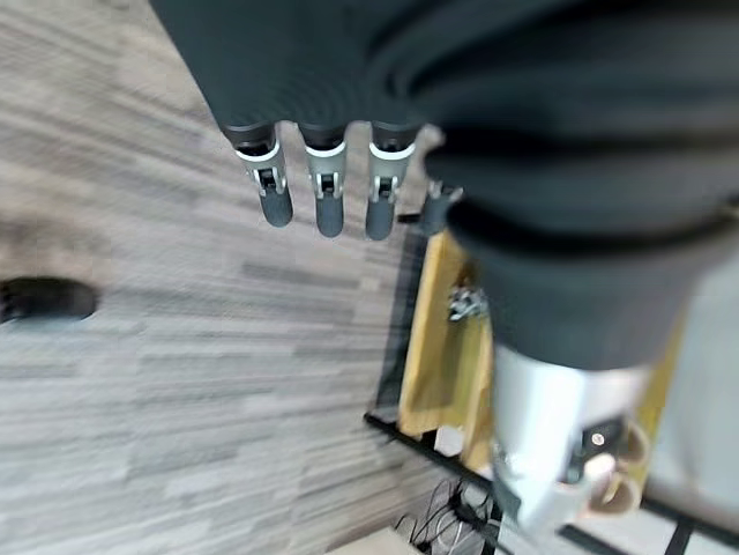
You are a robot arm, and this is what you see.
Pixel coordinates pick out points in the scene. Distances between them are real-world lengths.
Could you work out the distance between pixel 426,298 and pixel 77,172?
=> 27.1 inches
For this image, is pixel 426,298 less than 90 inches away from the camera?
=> Yep
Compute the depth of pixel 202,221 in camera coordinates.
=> 24.5 inches
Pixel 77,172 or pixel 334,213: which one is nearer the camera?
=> Pixel 334,213
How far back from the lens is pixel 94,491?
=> 22.7 inches
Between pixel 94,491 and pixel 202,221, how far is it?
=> 18.7 inches
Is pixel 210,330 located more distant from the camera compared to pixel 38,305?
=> Yep
